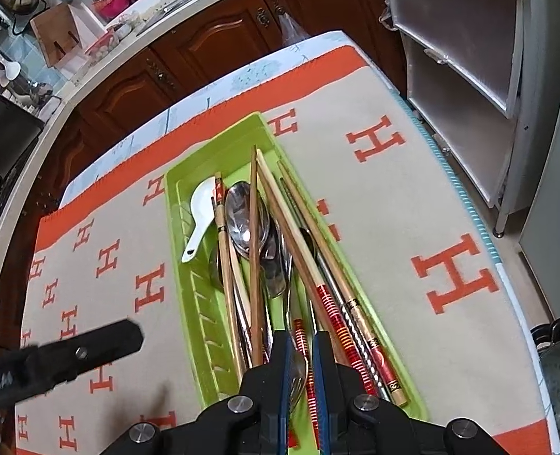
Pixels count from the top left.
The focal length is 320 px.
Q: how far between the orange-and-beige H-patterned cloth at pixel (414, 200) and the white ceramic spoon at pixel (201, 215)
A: roughly 195 millimeters
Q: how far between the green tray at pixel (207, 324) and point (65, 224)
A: roughly 462 millimeters
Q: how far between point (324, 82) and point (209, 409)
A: roughly 379 millimeters
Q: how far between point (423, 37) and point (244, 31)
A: roughly 529 millimeters
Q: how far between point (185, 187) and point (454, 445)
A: roughly 332 millimeters
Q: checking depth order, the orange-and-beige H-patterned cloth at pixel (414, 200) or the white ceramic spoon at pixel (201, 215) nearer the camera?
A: the orange-and-beige H-patterned cloth
